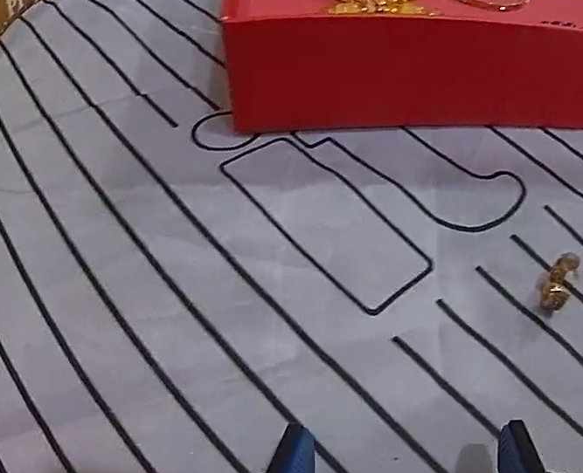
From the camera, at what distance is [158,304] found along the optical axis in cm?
15.6

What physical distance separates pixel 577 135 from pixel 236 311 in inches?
5.97

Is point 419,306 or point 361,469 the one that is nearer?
point 361,469

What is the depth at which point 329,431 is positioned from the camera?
0.433 ft

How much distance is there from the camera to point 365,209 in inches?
6.83

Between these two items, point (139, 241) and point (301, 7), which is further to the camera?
point (301, 7)

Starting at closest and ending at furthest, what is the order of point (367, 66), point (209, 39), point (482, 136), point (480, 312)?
point (480, 312)
point (367, 66)
point (482, 136)
point (209, 39)

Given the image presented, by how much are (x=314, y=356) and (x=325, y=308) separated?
1.5cm

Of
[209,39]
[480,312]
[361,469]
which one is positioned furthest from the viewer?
[209,39]

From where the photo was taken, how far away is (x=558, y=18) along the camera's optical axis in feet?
0.84

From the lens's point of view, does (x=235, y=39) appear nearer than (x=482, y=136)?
Yes

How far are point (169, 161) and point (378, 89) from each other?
7.7 cm

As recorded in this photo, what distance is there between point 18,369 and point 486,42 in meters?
0.18

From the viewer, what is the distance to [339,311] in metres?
0.15

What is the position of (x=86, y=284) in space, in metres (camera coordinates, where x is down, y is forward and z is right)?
(0.014, 0.160, -0.065)

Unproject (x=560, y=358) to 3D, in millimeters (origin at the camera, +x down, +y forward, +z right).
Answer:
(35, 139, 78)

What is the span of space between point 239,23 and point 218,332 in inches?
3.62

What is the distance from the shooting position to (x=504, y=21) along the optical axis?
0.512ft

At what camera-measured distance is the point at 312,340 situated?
147 mm

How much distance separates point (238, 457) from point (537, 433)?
0.265ft

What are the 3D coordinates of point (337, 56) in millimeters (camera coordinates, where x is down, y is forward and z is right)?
(-59, 168, 13)

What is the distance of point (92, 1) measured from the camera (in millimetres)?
270

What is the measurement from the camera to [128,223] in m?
0.17
